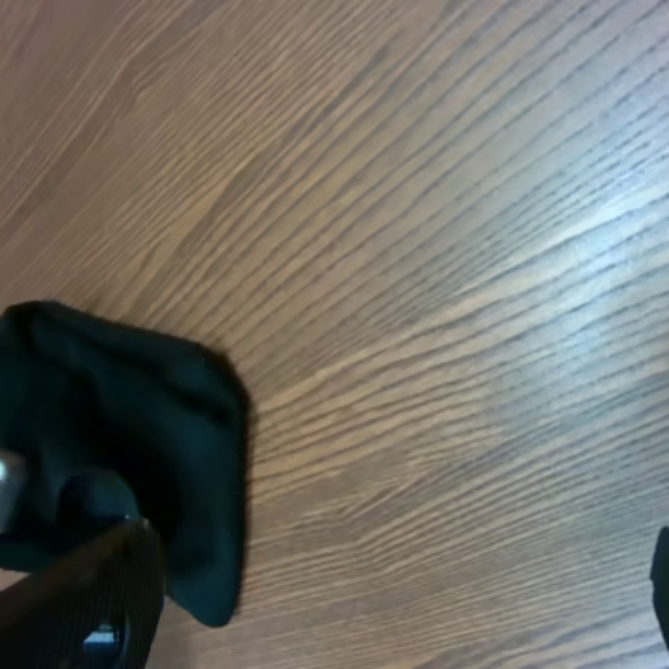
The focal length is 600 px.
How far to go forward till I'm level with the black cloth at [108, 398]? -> Approx. 26.1 centimeters.
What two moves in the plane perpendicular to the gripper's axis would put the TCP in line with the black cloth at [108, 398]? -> To center the black cloth at [108, 398] on the tool axis, the gripper moves 19.4 centimeters left and 12.9 centimeters down.
